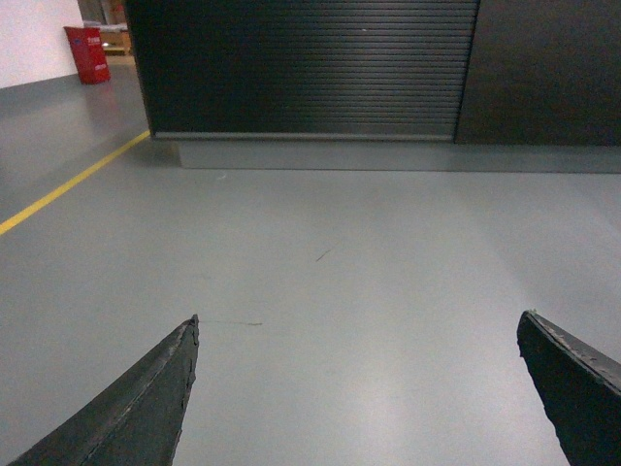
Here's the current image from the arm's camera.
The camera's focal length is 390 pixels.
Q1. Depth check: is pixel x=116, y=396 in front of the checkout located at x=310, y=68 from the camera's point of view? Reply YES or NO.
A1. YES

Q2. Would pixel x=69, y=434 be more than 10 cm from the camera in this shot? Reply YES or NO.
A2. NO

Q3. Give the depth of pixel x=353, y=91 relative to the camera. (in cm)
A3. 156.7 cm

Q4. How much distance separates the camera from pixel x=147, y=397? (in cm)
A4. 7.4 cm

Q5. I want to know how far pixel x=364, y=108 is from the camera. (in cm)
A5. 158.3 cm

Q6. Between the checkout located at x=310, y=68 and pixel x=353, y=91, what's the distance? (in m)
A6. 0.192 m

